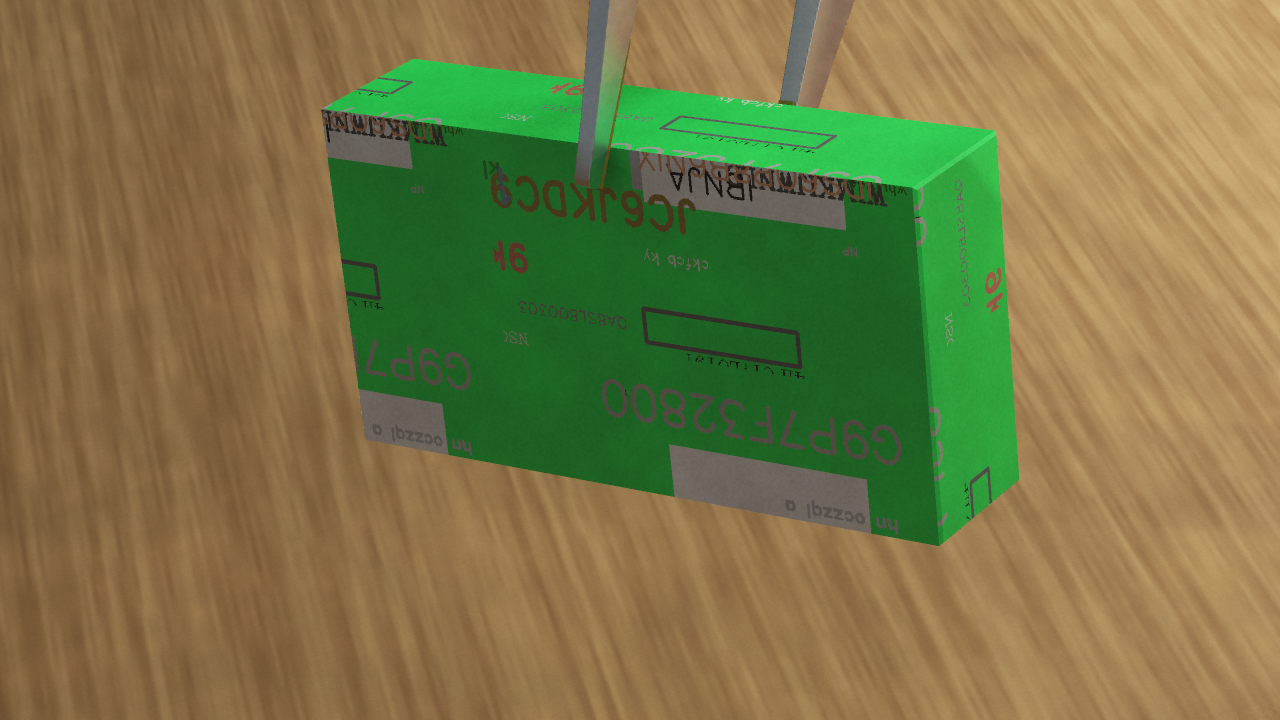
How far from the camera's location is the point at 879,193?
0.944m

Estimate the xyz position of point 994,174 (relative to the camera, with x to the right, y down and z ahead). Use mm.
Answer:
(83, -43, 969)

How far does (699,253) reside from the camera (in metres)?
0.980

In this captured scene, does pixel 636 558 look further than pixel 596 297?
Yes

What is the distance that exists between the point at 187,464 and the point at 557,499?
0.422ft

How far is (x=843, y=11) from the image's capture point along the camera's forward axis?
1.062 m

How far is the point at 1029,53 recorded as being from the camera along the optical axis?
5.244ft

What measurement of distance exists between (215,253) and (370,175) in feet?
1.566

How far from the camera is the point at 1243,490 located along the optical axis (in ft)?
4.293

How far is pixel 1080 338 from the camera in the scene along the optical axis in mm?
1401

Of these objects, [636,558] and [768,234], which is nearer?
[768,234]

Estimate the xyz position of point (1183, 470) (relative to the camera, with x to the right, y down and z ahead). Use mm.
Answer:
(174, 35, 1322)

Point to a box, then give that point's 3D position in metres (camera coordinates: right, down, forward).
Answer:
[681, 295], at (0.010, -0.015, 0.988)

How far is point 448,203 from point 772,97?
0.574 metres

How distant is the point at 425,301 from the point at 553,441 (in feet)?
0.157

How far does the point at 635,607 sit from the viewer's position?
4.176ft

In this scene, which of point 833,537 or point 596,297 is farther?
point 833,537

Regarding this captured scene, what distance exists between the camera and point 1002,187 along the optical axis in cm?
150.2
